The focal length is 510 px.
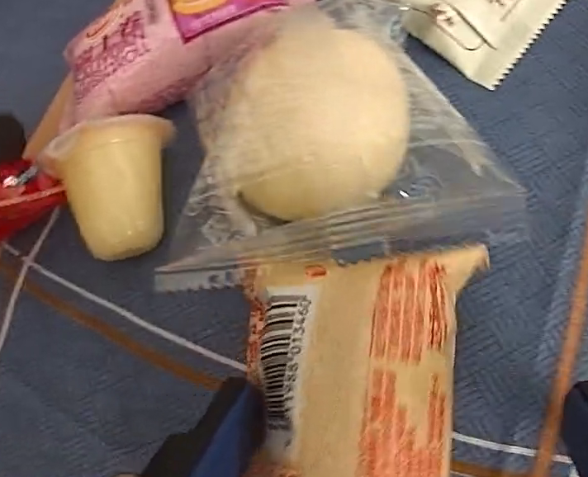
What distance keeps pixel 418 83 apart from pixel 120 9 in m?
0.122

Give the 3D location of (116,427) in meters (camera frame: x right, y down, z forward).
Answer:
(-0.060, 0.059, 0.149)

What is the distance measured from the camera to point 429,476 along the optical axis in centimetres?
8.6

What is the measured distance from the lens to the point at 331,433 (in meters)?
0.094

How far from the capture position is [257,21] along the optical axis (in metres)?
0.162

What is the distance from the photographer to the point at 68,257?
0.592 ft

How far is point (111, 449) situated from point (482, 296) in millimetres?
124

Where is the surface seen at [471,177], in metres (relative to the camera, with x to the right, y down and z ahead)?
(0.040, -0.014, 0.110)

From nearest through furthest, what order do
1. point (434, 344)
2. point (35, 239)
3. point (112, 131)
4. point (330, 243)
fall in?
point (434, 344), point (330, 243), point (112, 131), point (35, 239)

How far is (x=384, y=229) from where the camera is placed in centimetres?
11.6

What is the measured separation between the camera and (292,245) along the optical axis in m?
0.124

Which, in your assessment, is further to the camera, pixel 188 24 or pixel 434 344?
pixel 188 24

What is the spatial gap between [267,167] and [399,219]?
34mm

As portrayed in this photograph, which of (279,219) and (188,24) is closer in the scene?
(279,219)

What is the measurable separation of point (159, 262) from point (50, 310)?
0.168 ft

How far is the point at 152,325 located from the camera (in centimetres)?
15.8

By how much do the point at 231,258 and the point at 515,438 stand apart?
0.086m

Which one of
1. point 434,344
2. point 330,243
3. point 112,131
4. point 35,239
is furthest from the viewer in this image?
point 35,239

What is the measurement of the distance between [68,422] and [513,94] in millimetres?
186

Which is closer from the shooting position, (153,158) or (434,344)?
(434,344)

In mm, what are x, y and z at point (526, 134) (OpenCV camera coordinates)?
(71, -33, 143)

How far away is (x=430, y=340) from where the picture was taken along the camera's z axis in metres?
0.098

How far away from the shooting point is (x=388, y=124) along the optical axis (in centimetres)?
11.8
